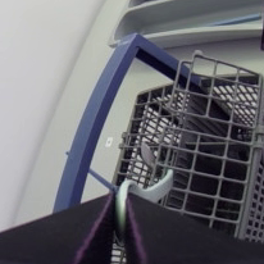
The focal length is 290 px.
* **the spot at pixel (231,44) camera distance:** 413 mm.
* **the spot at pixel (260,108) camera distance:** 208 mm.
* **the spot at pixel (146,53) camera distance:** 219 mm.
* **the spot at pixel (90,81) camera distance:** 661 mm.
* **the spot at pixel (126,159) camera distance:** 288 mm.
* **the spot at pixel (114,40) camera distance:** 542 mm.
